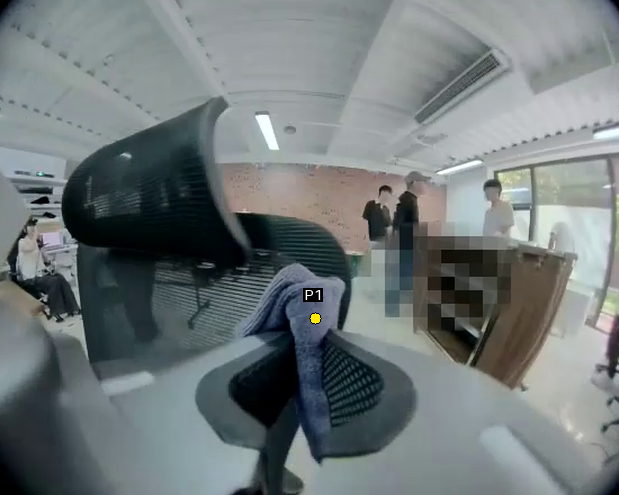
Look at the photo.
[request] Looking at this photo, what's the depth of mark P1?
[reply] 7.5 cm
